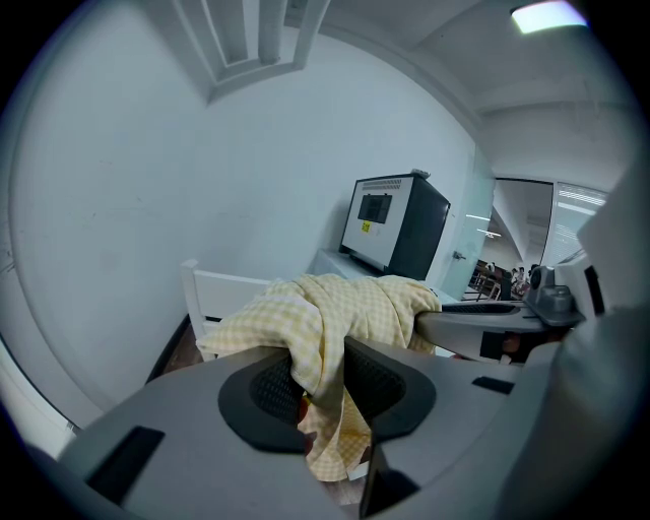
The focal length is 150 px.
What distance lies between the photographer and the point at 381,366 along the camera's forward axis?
0.218 feet

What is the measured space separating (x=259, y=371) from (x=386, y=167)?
1.314 m

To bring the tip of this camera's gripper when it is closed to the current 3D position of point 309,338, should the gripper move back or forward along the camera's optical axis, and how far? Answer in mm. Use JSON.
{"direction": "back", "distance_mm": 24}

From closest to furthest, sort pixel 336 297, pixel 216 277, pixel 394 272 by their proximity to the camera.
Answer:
pixel 336 297
pixel 216 277
pixel 394 272

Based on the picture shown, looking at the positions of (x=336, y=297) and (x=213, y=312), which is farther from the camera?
(x=213, y=312)

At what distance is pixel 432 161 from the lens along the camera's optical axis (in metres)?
1.073

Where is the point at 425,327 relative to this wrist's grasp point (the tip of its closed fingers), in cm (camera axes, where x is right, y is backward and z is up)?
(8.2, -0.7, -0.5)

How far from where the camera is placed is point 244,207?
85.5cm

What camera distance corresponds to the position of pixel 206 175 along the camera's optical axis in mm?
719

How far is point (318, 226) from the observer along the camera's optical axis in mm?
1024

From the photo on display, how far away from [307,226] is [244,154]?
60.6 centimetres

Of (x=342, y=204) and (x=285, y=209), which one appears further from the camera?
(x=342, y=204)

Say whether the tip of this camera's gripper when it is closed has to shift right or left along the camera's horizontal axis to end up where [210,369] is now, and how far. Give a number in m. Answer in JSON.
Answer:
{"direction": "left", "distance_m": 0.064}

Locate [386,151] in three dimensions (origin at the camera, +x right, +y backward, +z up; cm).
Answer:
(46.9, -96.0, 82.8)

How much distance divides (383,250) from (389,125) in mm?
1050

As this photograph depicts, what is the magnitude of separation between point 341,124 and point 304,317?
1.218m

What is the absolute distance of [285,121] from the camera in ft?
2.433

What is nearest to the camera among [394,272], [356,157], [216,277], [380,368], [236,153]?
[380,368]

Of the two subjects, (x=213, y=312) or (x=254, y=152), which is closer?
(x=213, y=312)

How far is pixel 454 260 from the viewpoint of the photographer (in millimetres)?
1470

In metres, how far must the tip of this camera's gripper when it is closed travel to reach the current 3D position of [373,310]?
0.035

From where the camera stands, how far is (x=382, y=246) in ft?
2.182

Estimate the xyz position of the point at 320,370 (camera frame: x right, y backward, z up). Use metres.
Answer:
(-0.002, -0.086, -0.070)

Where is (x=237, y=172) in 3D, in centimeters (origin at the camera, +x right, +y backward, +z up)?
(-52.1, -77.3, 54.0)

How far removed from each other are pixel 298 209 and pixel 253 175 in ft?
1.153

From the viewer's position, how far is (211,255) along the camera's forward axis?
0.878 metres

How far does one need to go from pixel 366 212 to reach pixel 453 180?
1325 millimetres
